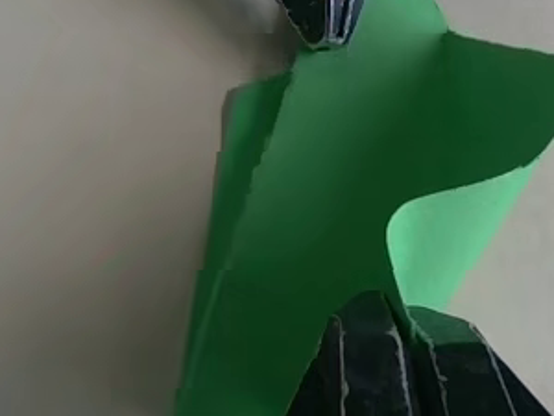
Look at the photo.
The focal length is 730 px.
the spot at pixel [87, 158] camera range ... 12cm.
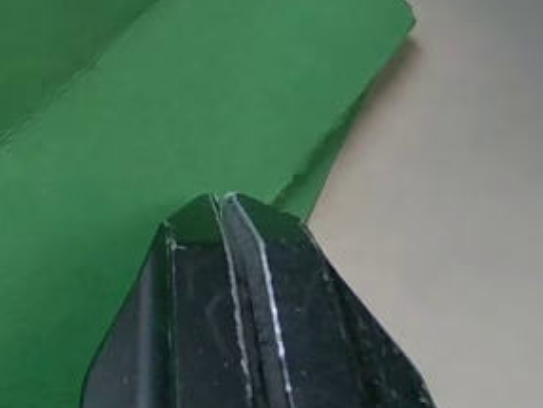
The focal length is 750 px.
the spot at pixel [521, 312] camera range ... 13cm.
